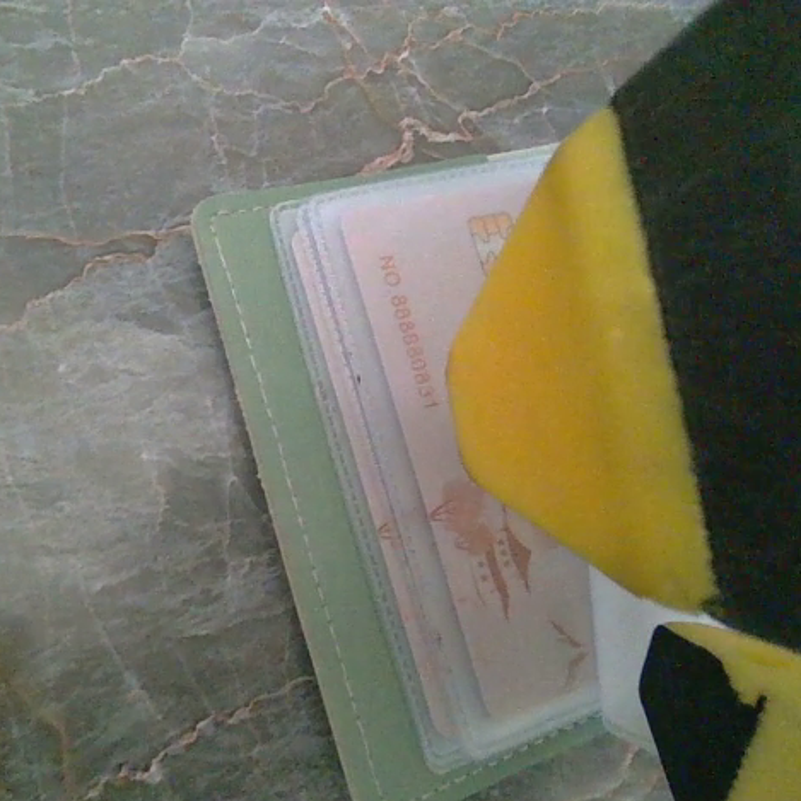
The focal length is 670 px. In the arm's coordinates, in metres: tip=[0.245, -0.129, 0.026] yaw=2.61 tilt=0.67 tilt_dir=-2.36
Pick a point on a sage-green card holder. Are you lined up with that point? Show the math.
Sage-green card holder: pixel (402, 777)
Going straight down, the gripper lands at: (300, 649)
Error right in the image ~ 0.015 m
Error up in the image ~ -0.020 m
Image right, in the arm's axes = (cos(yaw), sin(yaw)) = (cos(2.61), sin(2.61)) = (-0.862, 0.507)
Image up, in the arm's axes = (-sin(yaw), cos(yaw)) = (-0.507, -0.862)
Move = error right * image right + error up * image up = 0.015 * (-0.862, 0.507) + (-0.020) * (-0.507, -0.862) = (-0.003, 0.025) m
Target = tip + move = (0.245, -0.129) + (-0.003, 0.025) = (0.242, -0.104) m
Length of the move = sqrt((-0.003)**2 + 0.025**2) = 0.025 m
Lined up (within 0.02 m)? 0.025 >= 0.02, so no
